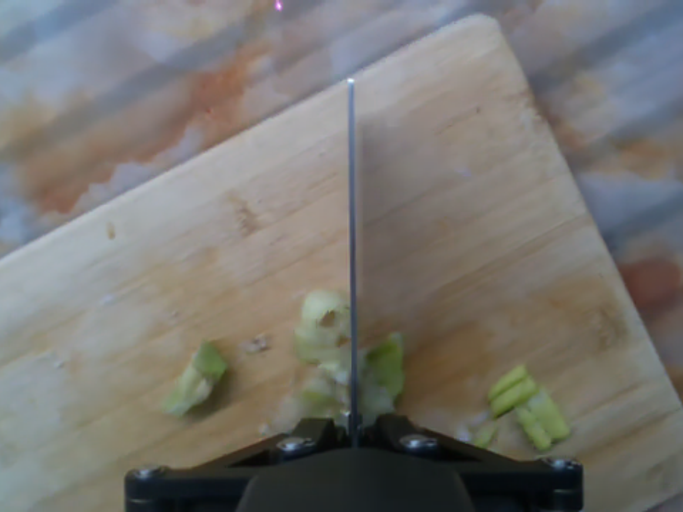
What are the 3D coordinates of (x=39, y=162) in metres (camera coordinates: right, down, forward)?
(-0.129, -0.040, 0.281)

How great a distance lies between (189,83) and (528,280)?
16.8cm

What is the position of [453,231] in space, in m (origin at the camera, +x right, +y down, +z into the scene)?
(0.047, -0.011, 0.271)

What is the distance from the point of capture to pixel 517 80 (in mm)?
262

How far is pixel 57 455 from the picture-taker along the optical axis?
28.1cm

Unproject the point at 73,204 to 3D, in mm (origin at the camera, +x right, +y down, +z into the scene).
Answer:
(-116, -22, 284)

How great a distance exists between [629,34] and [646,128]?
0.136 ft

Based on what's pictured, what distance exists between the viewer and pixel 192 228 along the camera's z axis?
268 millimetres

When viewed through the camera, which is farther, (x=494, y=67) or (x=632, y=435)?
(x=632, y=435)

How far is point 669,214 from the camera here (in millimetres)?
288

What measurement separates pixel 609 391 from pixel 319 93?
18.3 centimetres

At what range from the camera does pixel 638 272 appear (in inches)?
11.49

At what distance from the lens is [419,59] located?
260 millimetres

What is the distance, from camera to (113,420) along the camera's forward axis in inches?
11.00

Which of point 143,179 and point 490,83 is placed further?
point 143,179

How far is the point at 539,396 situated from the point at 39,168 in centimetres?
23.7

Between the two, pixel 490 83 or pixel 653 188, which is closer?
pixel 490 83

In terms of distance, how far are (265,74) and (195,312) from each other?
106 mm

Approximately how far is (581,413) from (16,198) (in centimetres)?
26.4

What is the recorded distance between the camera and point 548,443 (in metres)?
0.28

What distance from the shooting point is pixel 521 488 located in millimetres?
116
